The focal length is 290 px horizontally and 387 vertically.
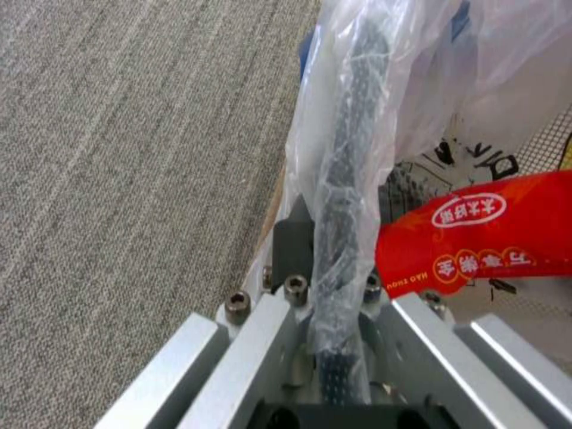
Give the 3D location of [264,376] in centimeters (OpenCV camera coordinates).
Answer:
(-0.5, 3.0, 7.2)

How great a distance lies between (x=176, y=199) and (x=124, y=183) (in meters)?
0.071

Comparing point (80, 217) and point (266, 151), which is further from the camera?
point (266, 151)

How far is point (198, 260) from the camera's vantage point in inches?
15.07

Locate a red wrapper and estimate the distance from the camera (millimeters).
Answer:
[477, 238], 211 millimeters

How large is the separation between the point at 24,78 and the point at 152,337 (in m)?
0.334

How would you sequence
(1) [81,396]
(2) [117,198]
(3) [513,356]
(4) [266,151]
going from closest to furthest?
1. (3) [513,356]
2. (1) [81,396]
3. (2) [117,198]
4. (4) [266,151]

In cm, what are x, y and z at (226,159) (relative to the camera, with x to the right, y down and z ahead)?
(-8.8, -6.4, 43.2)

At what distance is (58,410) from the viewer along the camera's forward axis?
12.31 inches

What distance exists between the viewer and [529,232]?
0.193 meters

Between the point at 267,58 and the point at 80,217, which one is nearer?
the point at 80,217

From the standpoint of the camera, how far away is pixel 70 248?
0.355 m

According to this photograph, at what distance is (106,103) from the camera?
0.417m

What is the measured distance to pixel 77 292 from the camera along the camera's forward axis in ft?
1.132

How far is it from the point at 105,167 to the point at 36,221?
0.091 metres

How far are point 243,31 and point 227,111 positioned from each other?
0.125m

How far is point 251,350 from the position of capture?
7.3 centimetres

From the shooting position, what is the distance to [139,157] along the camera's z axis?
0.405 metres
